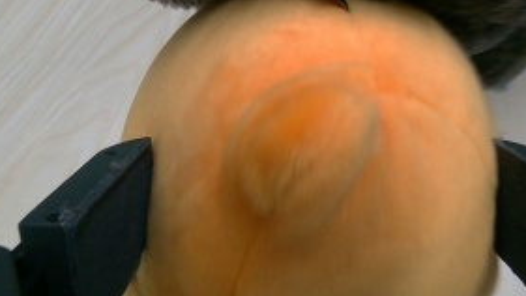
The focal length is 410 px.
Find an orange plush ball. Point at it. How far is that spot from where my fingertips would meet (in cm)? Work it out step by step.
Where the fingertips would meet: pixel (317, 156), depth ~ 11.2 cm
Orange plush ball: pixel (309, 109), depth ~ 7.3 cm
Ahead = object depth - fingertip depth = 7.3 - 11.2 = -3.9 cm
Right of the fingertips ~ -0.5 cm
Down from the fingertips ~ -1.1 cm
Total distance = sqrt(ahead**2 + right**2 + down**2) = sqrt((-3.9)**2 + (-0.5)**2 + (-1.1)**2) = 4.1 cm
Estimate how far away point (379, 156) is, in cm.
7.3
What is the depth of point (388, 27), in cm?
8.1
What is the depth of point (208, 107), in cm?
8.1
